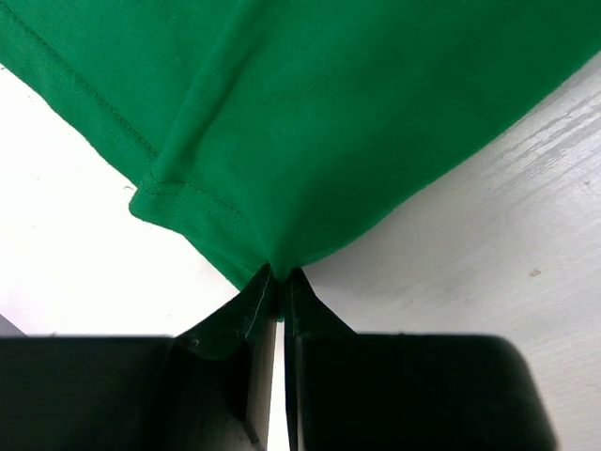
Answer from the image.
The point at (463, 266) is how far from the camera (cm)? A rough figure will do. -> 12 cm.
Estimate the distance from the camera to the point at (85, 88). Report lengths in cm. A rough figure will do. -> 13 cm.
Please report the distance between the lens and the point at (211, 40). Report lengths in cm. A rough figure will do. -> 11 cm.
